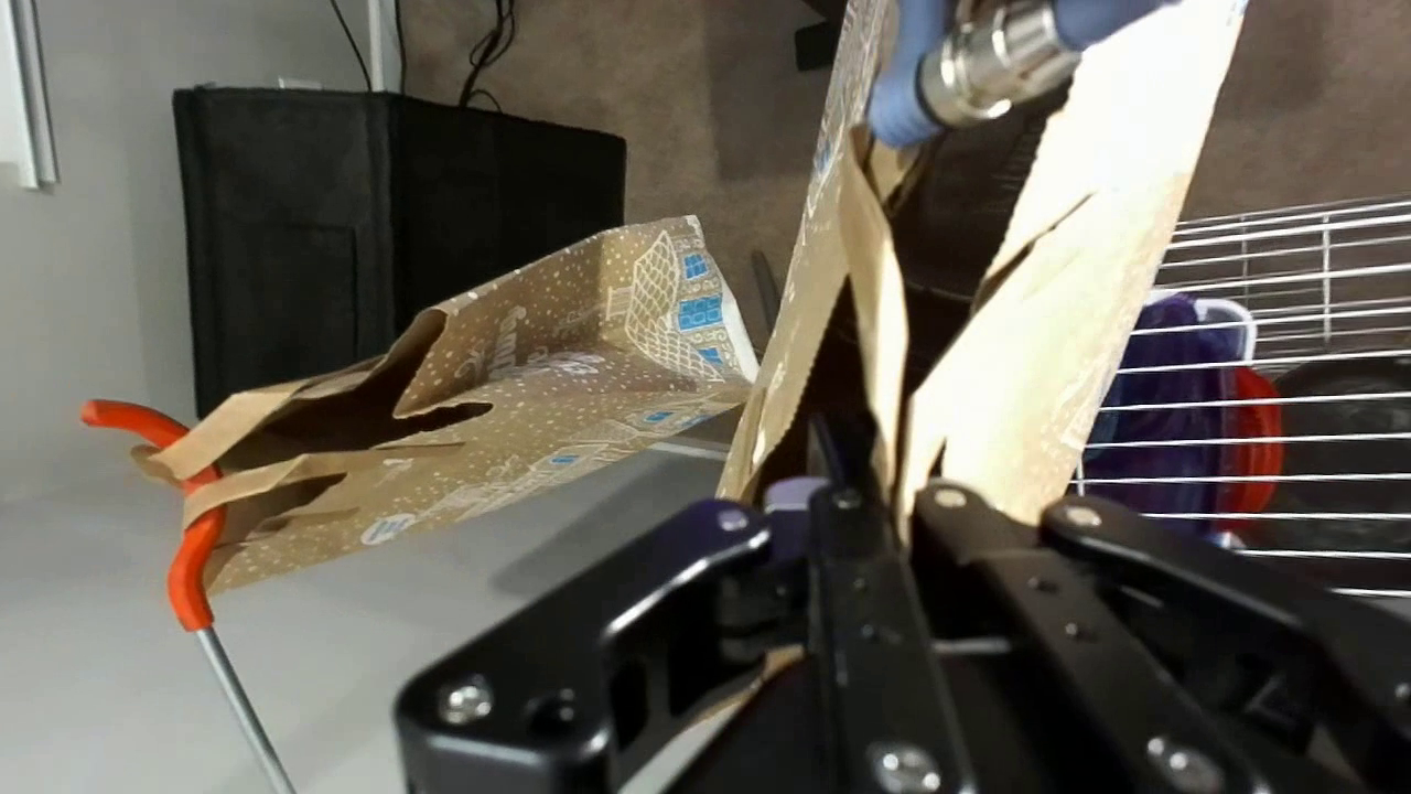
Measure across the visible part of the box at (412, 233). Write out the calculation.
True size: about 86.2 cm
Edges: (187, 251), (623, 218)
Apparent size = sqrt((623 - 187)^2 + (251 - 218)^2) = 437 px
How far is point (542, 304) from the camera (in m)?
0.554
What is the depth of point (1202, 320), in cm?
76.7
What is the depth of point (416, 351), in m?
0.490
